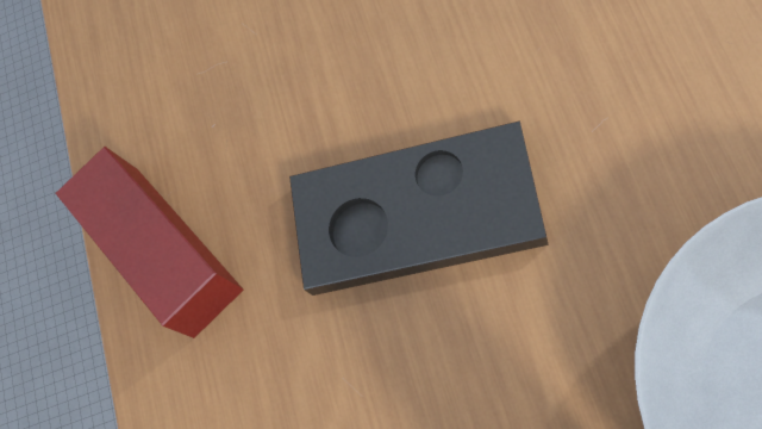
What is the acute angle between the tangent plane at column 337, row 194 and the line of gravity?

90 degrees

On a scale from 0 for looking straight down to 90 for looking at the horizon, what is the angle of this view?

23 degrees

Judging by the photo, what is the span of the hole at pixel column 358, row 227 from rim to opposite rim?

30 mm

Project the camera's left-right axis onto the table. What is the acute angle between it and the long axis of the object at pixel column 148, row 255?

47 degrees

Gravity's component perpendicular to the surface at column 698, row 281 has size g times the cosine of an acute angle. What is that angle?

51 degrees

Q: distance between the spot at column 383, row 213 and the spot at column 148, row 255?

116 mm

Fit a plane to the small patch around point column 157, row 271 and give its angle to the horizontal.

0 degrees

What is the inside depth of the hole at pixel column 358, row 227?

8 mm

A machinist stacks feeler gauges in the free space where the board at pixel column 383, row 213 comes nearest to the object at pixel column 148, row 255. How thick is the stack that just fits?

35 mm

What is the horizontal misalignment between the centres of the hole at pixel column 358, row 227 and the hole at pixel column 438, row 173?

47 mm

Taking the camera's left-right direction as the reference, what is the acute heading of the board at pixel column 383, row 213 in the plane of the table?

9 degrees

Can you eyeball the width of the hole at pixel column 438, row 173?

23 mm

